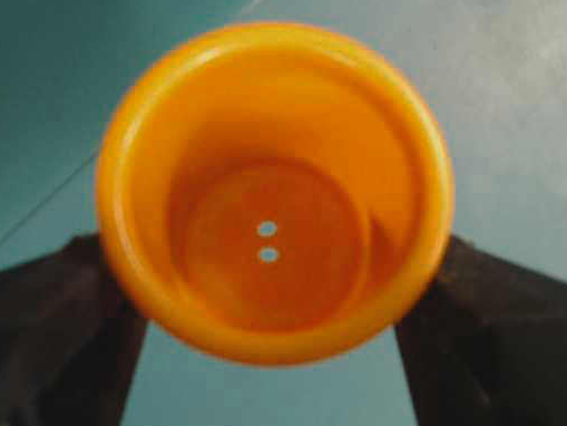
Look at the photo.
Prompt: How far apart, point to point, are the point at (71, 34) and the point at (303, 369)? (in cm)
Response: Approx. 18.1 cm.

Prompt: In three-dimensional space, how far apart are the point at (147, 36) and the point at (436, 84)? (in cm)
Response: Approx. 13.5 cm.

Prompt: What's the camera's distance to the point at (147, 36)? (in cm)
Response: Approx. 32.0 cm.

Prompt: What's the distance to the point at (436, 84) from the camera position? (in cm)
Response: Approx. 33.1 cm.

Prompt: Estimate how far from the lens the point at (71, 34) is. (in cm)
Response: Approx. 31.6 cm.

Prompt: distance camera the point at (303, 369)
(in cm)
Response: Approx. 30.1 cm.

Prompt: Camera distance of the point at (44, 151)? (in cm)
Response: Approx. 30.5 cm.

